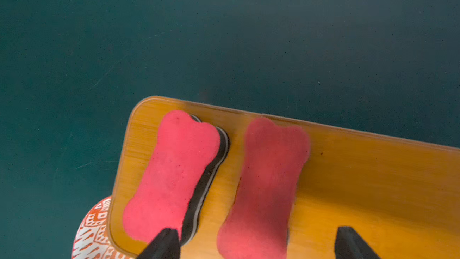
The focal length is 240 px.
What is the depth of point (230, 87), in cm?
30.9
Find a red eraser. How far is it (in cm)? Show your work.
Pixel: (252, 240)
Edges: (237, 189), (293, 204)
Size in pixels = √((293 − 237)² + (204 − 189)²) = 58 px
Actual size ≈ 2.9 cm
Distance from the camera = focal length × actual size / size in pixels = 240 × 2.9 / 58 = 12.0 cm
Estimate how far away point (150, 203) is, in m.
0.132
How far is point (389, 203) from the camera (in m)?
0.130
